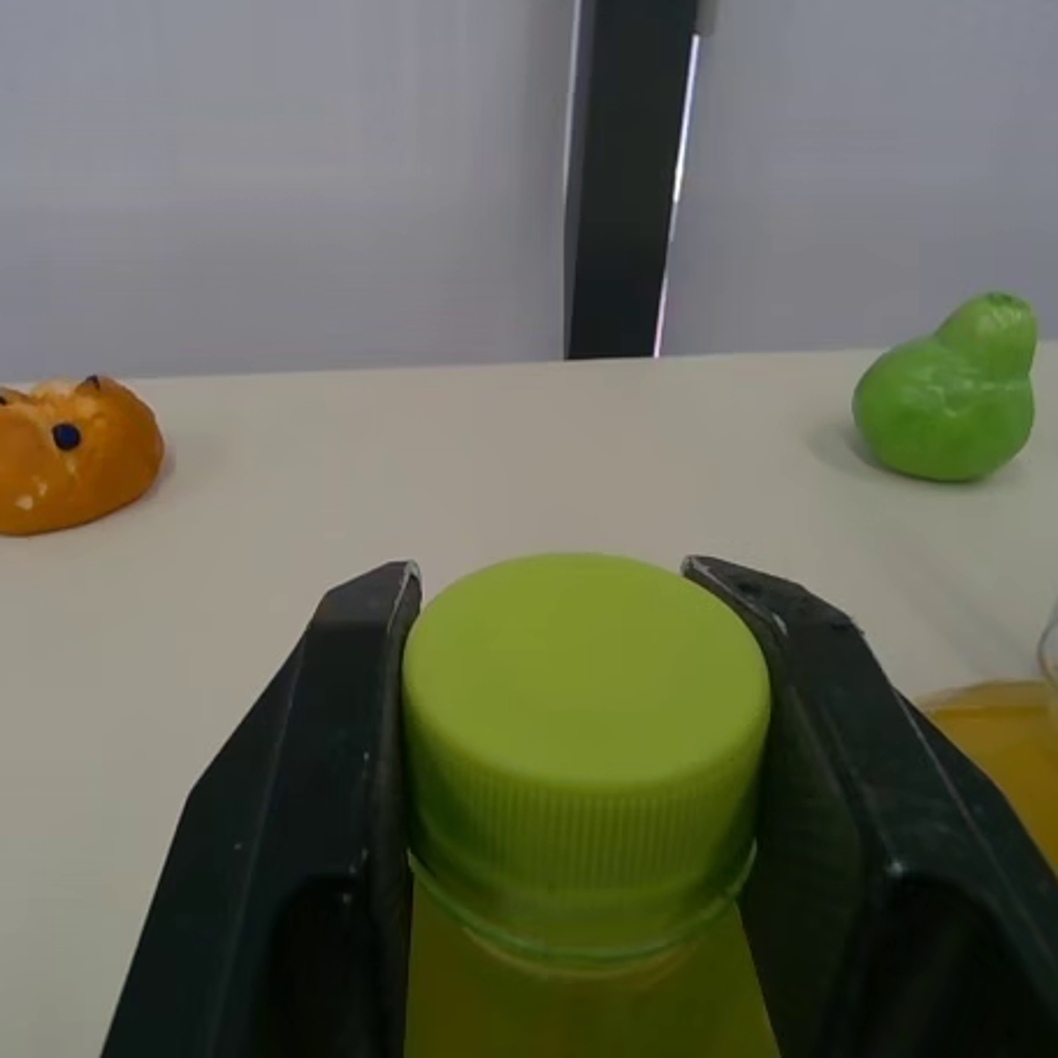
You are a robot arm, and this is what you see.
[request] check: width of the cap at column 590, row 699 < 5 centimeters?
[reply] Yes
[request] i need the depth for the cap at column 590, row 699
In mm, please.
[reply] About 72 millimeters from the camera.
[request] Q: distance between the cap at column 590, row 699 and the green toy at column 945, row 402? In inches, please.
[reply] Best guess: 14.7 inches.
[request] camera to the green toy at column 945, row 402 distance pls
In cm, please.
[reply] It's roughly 38.6 centimeters from the lens.
